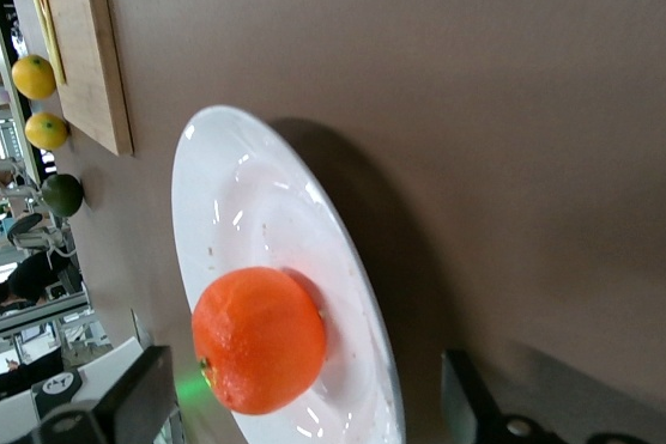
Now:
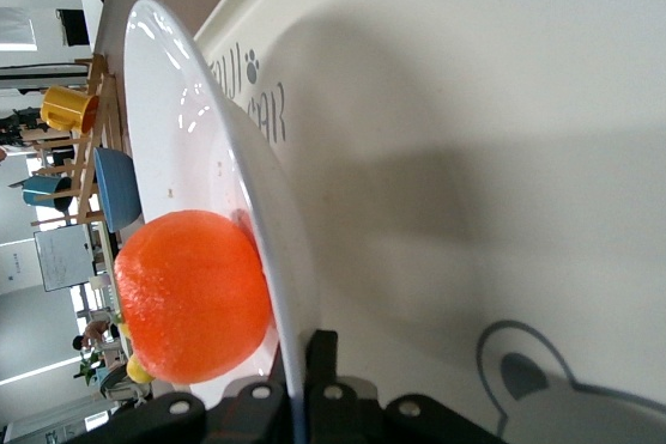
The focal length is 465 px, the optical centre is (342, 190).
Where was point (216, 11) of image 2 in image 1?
out of view
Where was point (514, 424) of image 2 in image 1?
out of view
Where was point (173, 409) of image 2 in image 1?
on the gripper
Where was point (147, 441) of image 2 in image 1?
on the gripper
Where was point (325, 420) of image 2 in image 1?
on the gripper
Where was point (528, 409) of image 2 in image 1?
out of view
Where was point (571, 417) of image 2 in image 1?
out of view
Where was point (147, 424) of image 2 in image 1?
on the gripper
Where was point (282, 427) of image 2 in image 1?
on the gripper
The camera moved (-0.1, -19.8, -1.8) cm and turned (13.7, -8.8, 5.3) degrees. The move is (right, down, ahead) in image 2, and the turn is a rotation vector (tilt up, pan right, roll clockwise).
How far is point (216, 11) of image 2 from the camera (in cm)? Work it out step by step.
Same point in image 1: out of view, so can't triangulate
Depth ~ 26.8 cm
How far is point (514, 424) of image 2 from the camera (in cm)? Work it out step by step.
Same point in image 1: out of view, so can't triangulate
Depth ~ 13.8 cm
